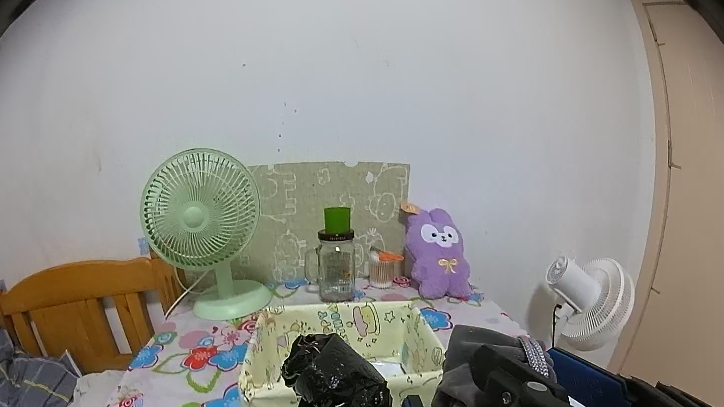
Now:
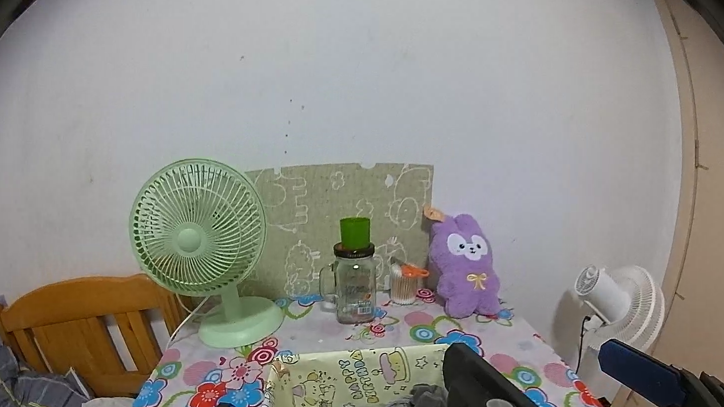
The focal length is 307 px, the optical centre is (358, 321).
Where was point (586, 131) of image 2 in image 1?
[556, 134]
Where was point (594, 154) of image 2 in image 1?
[564, 155]
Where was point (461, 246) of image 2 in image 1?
[433, 234]
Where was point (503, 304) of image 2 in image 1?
[474, 289]
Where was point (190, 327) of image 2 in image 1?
[186, 305]
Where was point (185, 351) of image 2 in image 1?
[181, 323]
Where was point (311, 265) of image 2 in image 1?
[297, 252]
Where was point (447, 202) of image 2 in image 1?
[422, 199]
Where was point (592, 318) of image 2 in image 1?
[563, 306]
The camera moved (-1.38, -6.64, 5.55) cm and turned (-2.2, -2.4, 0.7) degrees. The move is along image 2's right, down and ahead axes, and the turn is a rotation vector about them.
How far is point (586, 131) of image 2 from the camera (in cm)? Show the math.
Same point in image 1: (556, 134)
Lens distortion: too large to triangulate
Depth by eye ≈ 52.4 cm
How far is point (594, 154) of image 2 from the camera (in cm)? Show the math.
Same point in image 1: (564, 155)
Lens distortion: too large to triangulate
Depth by eye ≈ 55.8 cm
